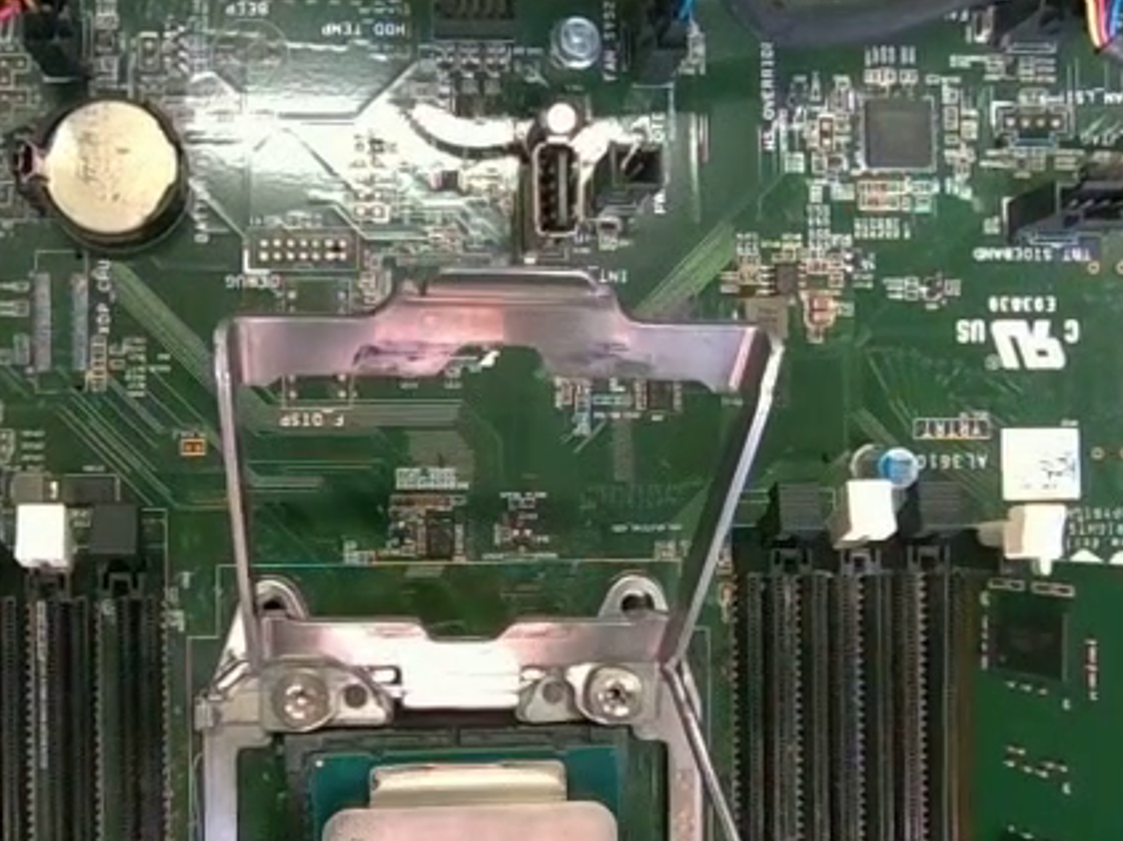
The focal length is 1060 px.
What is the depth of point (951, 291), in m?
0.167
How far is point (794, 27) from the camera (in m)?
0.152
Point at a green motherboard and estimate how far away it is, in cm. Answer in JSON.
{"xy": [999, 243], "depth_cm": 16.7}
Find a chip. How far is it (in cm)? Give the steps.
Location: (900, 139)
Edges: (863, 134), (932, 134)
Apparent size = 932 - 863 = 69 px
Physical size ~ 1.1 cm
Depth = focal length * physical size / apparent size = 1060 * 1.1 / 69 = 16.9 cm
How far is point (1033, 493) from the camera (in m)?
0.167
